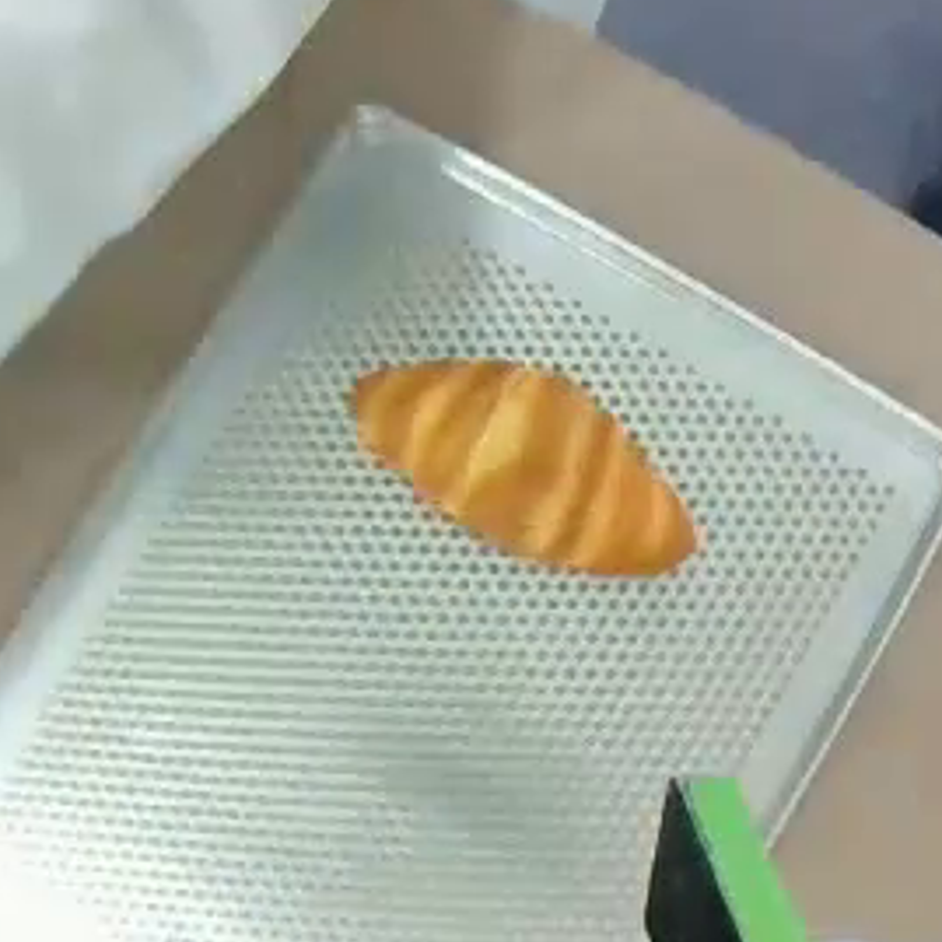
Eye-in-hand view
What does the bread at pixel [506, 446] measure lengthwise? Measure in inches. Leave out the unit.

5.4

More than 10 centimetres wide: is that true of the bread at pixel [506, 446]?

Nope

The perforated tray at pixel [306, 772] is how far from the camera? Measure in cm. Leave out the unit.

50.5

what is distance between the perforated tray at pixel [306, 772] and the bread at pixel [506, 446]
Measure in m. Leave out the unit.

0.157

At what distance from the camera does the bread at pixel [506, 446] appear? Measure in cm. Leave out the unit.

46.8

